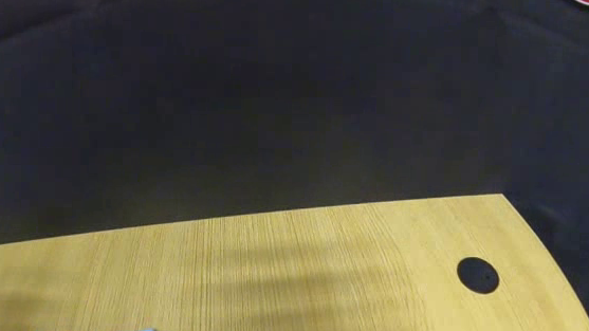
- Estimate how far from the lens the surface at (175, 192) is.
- 347 mm
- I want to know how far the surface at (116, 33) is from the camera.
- 214 mm
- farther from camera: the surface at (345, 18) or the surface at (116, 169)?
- the surface at (116, 169)
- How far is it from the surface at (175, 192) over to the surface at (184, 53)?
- 178 mm
